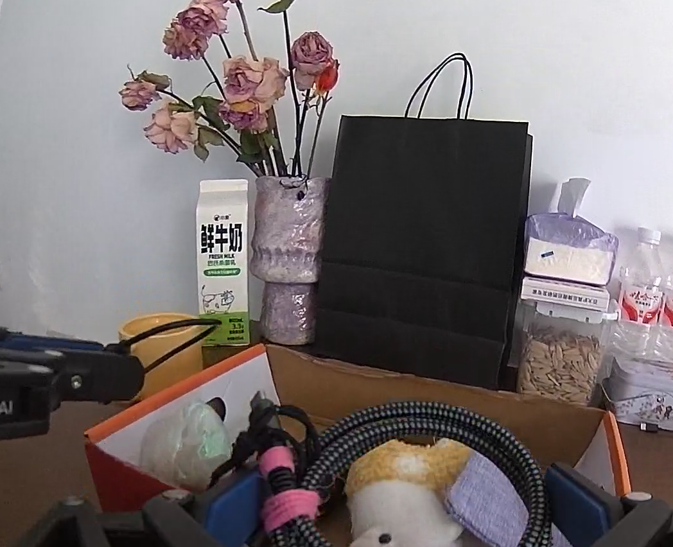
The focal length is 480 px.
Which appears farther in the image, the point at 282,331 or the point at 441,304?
the point at 282,331

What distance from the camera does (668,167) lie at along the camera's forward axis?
0.51 meters

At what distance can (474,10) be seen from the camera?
60.1 cm

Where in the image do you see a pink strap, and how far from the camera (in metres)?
[288, 502], 0.107 metres

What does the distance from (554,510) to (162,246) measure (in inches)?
36.27

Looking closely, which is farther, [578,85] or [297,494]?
[578,85]

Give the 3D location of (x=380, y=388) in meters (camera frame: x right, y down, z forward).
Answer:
(0.038, 0.101, 0.409)

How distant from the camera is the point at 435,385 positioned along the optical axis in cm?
38.5

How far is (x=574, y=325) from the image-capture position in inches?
19.16

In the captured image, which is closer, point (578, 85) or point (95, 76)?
point (578, 85)

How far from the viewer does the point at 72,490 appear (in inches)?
12.25

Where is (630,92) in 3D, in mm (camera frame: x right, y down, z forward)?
(374, -263, 519)

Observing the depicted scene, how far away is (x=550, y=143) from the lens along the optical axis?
0.58 m

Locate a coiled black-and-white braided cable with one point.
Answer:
(426,496)

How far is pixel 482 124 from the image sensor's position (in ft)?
1.71

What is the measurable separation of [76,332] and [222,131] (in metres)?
0.77

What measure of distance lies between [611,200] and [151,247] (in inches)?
32.80

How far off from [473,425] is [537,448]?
0.28m

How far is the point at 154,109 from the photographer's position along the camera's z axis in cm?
90.0
